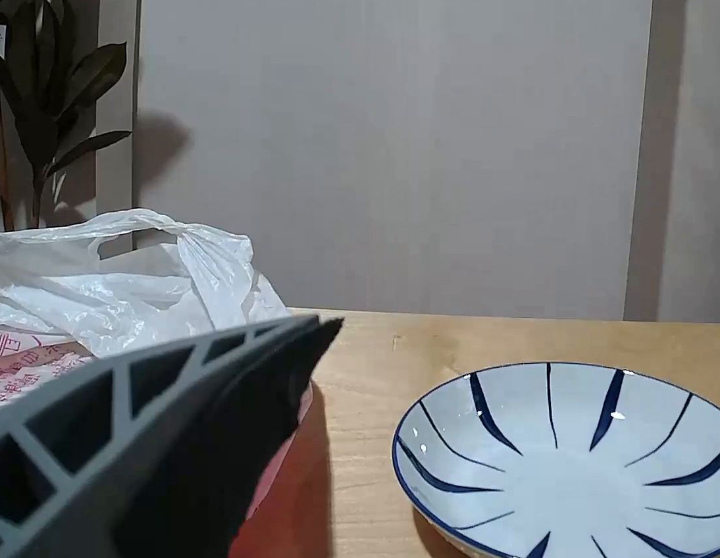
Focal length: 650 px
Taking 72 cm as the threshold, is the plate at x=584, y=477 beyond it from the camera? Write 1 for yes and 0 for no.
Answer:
0
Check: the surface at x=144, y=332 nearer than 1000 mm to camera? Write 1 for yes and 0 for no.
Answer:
1
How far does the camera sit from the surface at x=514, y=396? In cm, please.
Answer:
44.0 cm
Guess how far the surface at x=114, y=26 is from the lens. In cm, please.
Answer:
159.5 cm
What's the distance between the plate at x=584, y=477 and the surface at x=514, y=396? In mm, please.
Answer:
77 mm
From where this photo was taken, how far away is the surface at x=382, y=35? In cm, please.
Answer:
162.9 cm
